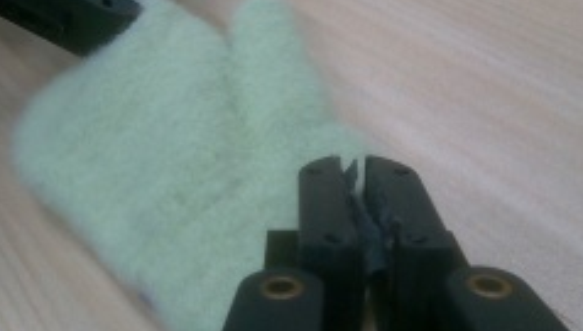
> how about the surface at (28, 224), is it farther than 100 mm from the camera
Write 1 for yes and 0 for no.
1
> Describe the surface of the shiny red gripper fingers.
The gripper fingers are black, not red, and look mostly matte.
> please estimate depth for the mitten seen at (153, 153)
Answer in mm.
~117 mm
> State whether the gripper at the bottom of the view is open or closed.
Nearly fully closed.
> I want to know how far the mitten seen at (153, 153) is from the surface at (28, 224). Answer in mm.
~66 mm
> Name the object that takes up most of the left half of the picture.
It is a fuzzy, pale green mitten.
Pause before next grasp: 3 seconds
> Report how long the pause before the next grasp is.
3 seconds
